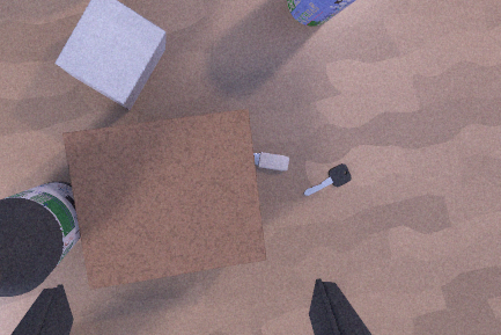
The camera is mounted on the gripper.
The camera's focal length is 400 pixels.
Tell me if the box seen at x=166, y=197 is further right than the fingers.

Nope

Tell me if the plug is further right than the fingers.

Yep

Tell me if the box seen at x=112, y=49 is further right than the fingers.

Nope

Tell me if the key is further right than the fingers.

Yep

